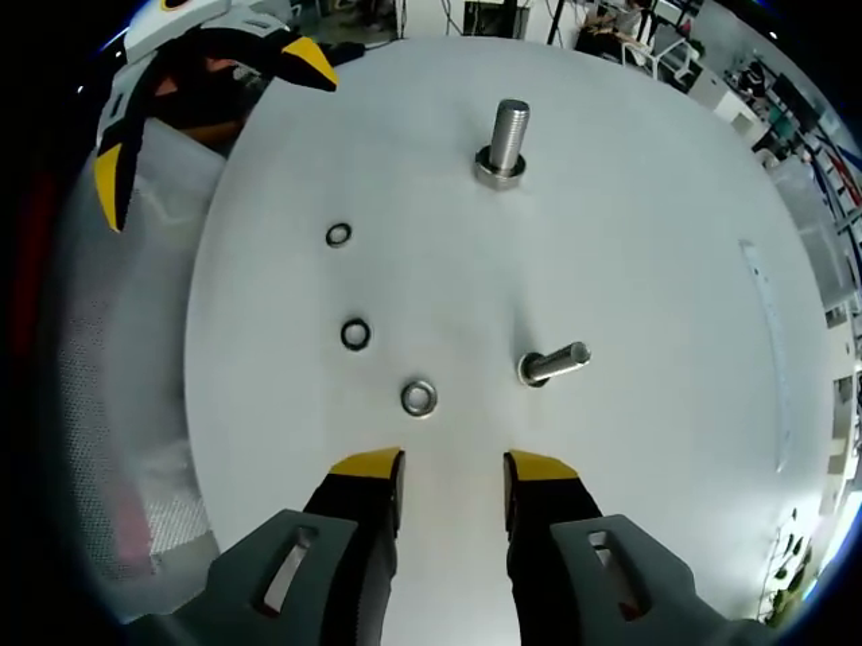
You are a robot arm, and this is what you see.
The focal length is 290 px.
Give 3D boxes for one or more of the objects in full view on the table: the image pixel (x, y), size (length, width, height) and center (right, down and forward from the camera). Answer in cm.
silver metal bolt: [535, 369], [1.6, 1.2, 6.1], [5.2, 1.8, 11.9] cm

